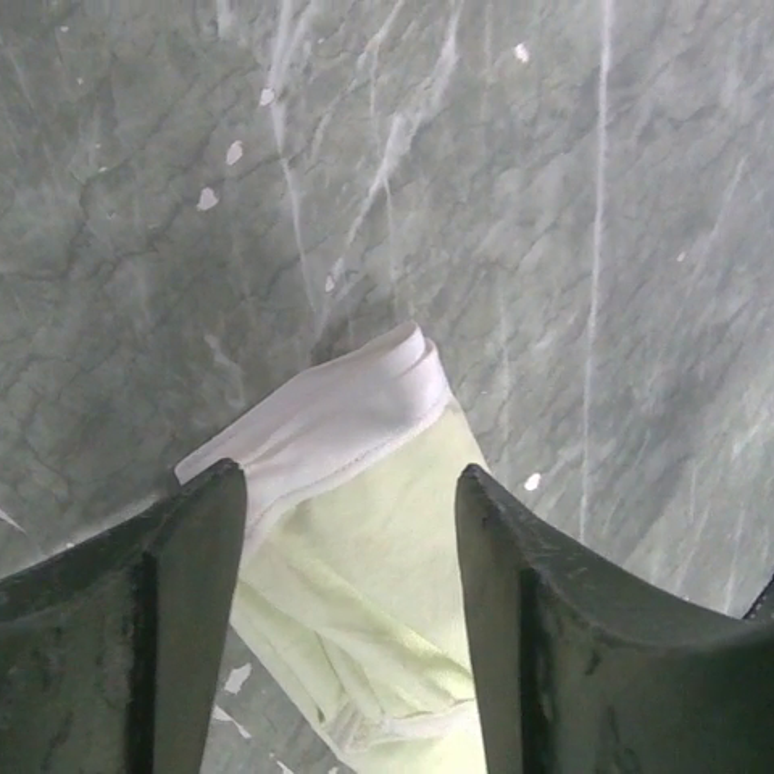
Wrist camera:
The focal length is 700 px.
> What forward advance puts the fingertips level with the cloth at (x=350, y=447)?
Around 1.6 centimetres to go.
